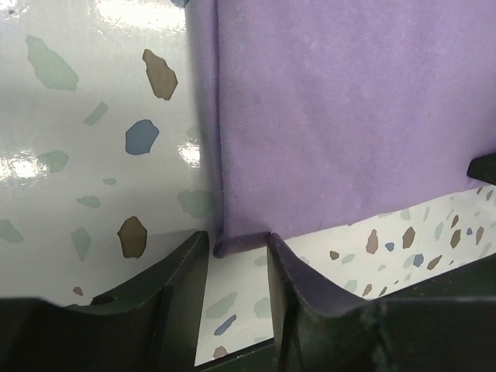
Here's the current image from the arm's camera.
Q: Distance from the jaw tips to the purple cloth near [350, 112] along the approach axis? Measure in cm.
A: 5 centimetres.
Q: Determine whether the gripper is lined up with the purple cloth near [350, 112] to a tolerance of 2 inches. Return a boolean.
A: False
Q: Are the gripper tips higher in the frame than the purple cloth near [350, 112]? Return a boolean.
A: False.
